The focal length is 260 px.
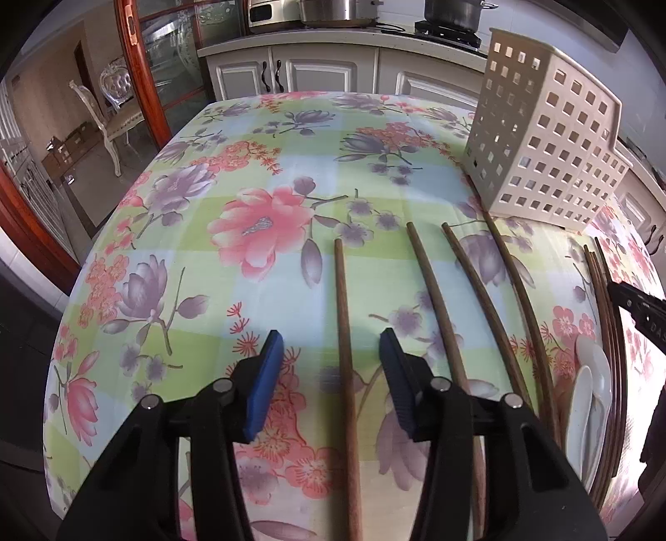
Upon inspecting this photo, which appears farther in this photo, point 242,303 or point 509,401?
point 242,303

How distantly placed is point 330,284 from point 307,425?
0.079 metres

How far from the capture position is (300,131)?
0.254 meters

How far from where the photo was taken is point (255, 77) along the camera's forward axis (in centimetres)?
72.2

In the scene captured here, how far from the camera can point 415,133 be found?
10.03 inches

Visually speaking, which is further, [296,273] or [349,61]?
[349,61]

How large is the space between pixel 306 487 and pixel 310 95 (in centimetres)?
44.7

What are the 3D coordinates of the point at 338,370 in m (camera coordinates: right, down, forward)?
(0.003, 0.048, 0.123)

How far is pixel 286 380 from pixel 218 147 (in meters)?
0.255

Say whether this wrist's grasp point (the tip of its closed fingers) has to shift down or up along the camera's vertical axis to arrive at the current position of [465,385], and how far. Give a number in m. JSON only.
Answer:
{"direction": "down", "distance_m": 0.024}

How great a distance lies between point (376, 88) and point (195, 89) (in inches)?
38.26

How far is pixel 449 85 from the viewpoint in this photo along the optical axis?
48.0 centimetres

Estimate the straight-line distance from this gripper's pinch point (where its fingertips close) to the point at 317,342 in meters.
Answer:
0.007

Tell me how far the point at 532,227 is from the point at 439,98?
0.561 m

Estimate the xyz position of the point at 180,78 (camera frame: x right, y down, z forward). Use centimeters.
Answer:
(-72.6, -94.0, 80.0)

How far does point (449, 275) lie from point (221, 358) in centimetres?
14.4

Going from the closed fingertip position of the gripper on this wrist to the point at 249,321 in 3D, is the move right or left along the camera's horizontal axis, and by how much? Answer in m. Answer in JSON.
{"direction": "left", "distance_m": 0.046}

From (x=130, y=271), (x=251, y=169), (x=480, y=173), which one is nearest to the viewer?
(x=130, y=271)

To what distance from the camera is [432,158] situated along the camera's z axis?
8.82 inches

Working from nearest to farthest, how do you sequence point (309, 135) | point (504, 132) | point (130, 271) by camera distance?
point (504, 132)
point (130, 271)
point (309, 135)

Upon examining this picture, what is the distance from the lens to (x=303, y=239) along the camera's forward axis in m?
0.167

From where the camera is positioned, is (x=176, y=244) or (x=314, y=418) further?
(x=176, y=244)

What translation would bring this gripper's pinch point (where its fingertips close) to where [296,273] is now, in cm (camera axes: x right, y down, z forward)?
(-2.1, -3.5, 2.3)

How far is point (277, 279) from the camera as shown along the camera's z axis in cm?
15.1

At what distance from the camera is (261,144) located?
240 millimetres

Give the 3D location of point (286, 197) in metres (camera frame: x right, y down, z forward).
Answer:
(-0.035, -0.059, 0.190)

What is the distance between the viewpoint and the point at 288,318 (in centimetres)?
13.8
